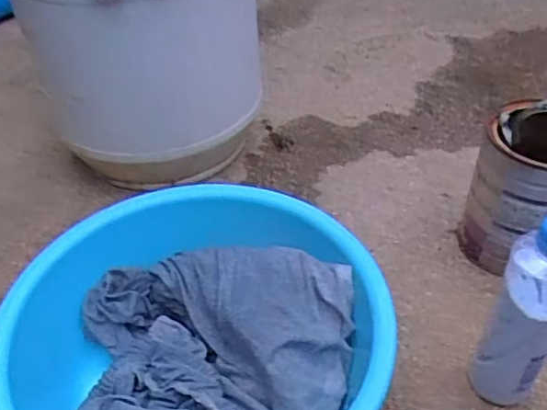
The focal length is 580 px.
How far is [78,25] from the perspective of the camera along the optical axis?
647 millimetres

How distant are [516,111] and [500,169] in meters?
0.08

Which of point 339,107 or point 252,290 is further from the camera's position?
point 339,107

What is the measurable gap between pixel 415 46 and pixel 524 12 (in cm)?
28.6

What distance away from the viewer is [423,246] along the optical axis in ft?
2.38

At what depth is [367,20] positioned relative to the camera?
3.993 feet

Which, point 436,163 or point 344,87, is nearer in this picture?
point 436,163

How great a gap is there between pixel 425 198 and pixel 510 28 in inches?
21.71

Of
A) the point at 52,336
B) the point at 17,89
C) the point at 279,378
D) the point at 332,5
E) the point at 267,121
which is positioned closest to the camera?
the point at 279,378

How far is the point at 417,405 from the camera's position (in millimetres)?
565

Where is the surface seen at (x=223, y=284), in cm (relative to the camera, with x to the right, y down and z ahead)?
(-4.9, 7.8, 56.6)

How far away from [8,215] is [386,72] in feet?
2.17

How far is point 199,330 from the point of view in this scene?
22.66 inches

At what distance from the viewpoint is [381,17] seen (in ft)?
4.00

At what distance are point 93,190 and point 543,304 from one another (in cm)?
60.7

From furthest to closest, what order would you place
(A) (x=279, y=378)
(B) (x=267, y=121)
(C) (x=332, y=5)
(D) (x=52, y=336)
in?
(C) (x=332, y=5)
(B) (x=267, y=121)
(D) (x=52, y=336)
(A) (x=279, y=378)

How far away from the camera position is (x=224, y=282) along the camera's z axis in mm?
567

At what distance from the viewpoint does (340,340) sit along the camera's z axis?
534 mm

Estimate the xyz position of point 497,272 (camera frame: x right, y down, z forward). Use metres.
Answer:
(0.262, 0.079, 0.679)

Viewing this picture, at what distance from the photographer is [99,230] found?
1.989ft

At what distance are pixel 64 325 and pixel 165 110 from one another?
0.29 m

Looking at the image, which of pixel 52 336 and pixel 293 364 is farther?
pixel 52 336

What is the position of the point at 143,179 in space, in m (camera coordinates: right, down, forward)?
(-0.179, -0.034, 0.806)
